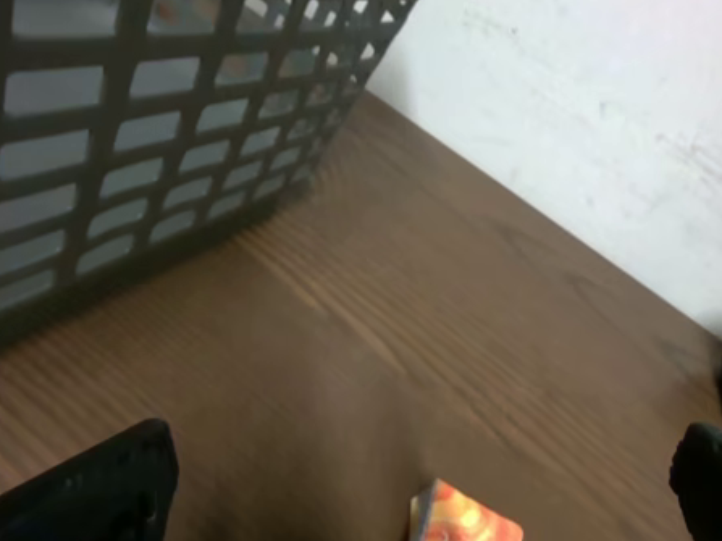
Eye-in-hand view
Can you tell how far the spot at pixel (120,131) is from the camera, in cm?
about 18.3 centimeters

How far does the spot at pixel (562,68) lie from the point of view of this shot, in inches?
about 20.5 inches

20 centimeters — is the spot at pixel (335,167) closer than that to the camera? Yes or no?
no

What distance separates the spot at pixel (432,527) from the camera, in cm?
about 24.0 centimeters

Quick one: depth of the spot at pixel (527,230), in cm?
about 53.6 centimeters

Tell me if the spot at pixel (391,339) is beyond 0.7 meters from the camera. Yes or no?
no

